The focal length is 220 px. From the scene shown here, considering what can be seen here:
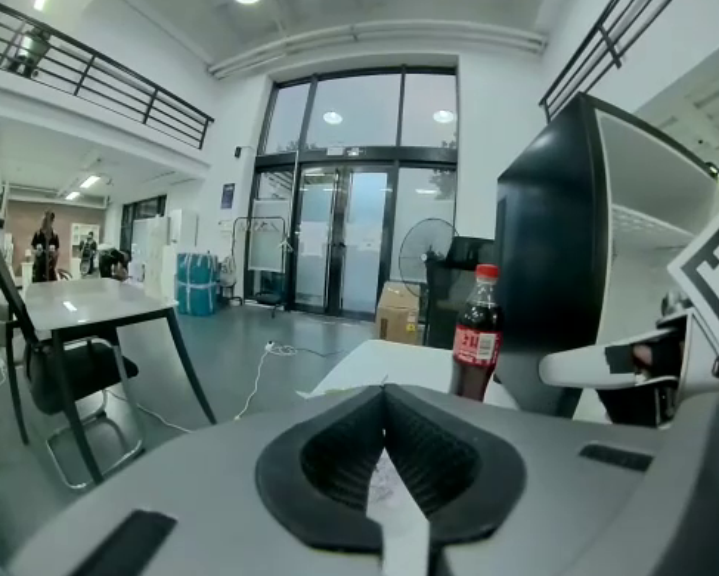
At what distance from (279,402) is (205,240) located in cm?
357.9

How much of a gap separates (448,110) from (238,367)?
14.609 ft

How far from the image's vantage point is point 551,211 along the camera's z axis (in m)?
0.249

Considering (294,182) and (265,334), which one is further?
(294,182)

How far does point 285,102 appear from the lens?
3.486 m

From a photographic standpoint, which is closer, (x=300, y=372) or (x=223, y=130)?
(x=300, y=372)

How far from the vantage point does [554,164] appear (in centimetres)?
23.0

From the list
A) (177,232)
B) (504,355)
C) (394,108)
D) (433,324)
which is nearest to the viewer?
(504,355)

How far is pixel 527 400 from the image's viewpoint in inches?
10.72

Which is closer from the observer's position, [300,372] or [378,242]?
[300,372]

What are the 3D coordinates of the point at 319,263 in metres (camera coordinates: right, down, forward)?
(-0.645, -0.391, 3.578)

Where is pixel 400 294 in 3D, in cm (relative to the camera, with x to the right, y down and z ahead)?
(52.8, 8.6, 282.6)

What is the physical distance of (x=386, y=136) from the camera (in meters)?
3.100

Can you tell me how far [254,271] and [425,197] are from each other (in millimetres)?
3160

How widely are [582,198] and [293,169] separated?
4139 millimetres

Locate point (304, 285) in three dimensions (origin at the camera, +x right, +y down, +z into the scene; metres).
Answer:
(-0.907, -0.035, 3.681)

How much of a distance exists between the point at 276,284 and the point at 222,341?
1.644m

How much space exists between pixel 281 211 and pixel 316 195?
0.688 m

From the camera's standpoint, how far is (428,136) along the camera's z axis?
9.646 ft

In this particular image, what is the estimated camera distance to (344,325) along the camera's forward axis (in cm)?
320.9

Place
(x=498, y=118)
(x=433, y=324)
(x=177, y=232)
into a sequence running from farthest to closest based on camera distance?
(x=177, y=232)
(x=498, y=118)
(x=433, y=324)

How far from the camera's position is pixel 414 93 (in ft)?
9.585

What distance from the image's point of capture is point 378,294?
3393mm
